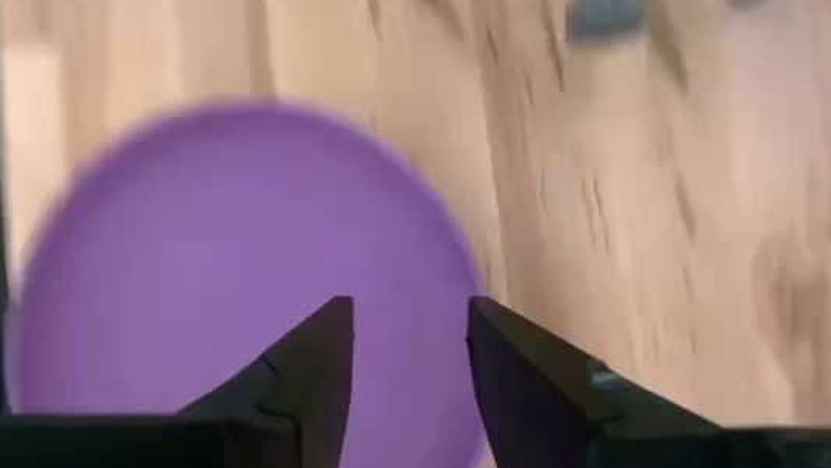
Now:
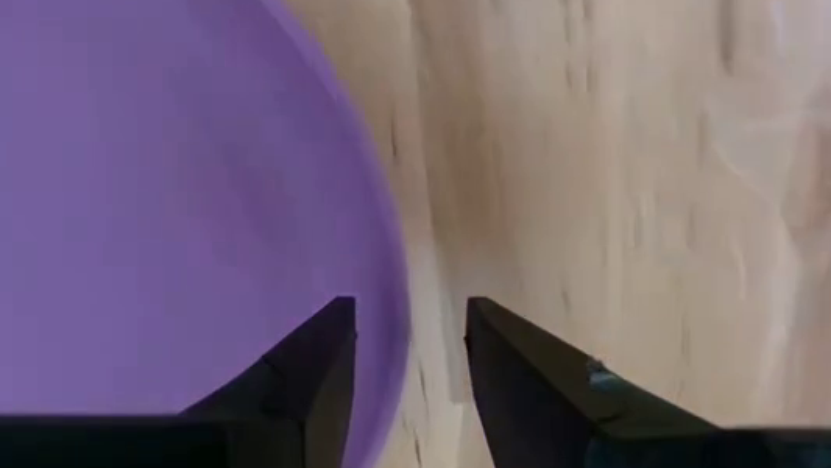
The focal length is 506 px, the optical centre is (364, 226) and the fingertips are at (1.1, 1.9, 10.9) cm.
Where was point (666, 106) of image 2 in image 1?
[658, 259]
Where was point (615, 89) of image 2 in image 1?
[623, 247]
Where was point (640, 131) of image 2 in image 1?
[644, 275]
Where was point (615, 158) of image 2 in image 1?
[630, 292]
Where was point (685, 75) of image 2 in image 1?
[666, 241]
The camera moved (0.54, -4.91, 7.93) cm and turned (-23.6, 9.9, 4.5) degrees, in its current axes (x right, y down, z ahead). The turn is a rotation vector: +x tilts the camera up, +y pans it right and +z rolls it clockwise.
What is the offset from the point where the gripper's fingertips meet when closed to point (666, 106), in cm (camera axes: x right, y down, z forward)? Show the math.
Match in image 1: (658, 259)
Lens distortion: small
With the camera's turn undone = (658, 259) rotated by (23.6, -9.9, -4.5) degrees = (559, 29)
Shift in x = 559 - 666 = -107 px
Pixels from centre = 559 - 364 = 195 px
Depth = (focal length · move right - pixels from centre · move ahead) / shift = (506 · 0.54 - 195 · 7.93) / (-107) = (273.24 - 1546.35) / (-107) = -1273.11 / (-107) = 11.9 cm
Right of the camera = (x - centre x) · depth / focal length = (666 - 364) · 11.9 / 506 = 7.1 cm
Down from the camera = (y - centre y) · depth / focal length = (106 - 226) · 11.9 / 506 = -2.8 cm
Offset = (right, down, depth) - fingertips = (7.1, -2.8, 11.9) - (1.1, 1.9, 10.9) = (6.0, -4.7, 1.0) cm
Is that point where the fingertips would close? no
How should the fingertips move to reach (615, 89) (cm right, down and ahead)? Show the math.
Match in image 1: (623, 247)
Lens distortion: small
With the camera's turn undone = (623, 247) rotated by (23.6, -9.9, -4.5) degrees = (527, 18)
Shift in x = 527 - 615 = -88 px
Pixels from centre = 527 - 364 = 163 px
Depth = (focal length · move right - pixels from centre · move ahead) / shift = (506 · 0.54 - 163 · 7.93) / (-88) = (273.24 - 1292.59) / (-88) = -1019.35 / (-88) = 11.6 cm
Right of the camera = (x - centre x) · depth / focal length = (615 - 364) · 11.6 / 506 = 5.8 cm
Down from the camera = (y - centre y) · depth / focal length = (89 - 226) · 11.6 / 506 = -3.1 cm
Offset = (right, down, depth) - fingertips = (5.8, -3.1, 11.6) - (1.1, 1.9, 10.9) = (4.7, -5.0, 0.7) cm
Is that point where the fingertips would close? no
